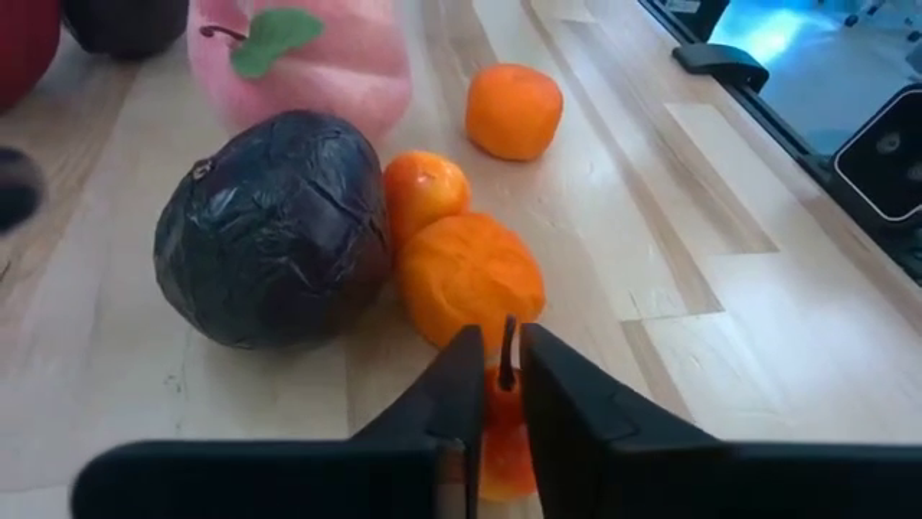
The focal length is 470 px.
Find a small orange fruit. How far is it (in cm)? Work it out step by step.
Location: (513, 94)
Edges: (469, 97), (556, 127)
Apparent size = √((556 − 469)² + (127 − 97)²) = 92 px
True size ≈ 4.0 cm
Distance from the camera = focal length × true size / apparent size = 470 × 4.0 / 92 = 20.4 cm
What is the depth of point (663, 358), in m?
0.155
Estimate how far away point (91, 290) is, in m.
0.140
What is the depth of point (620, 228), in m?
0.193
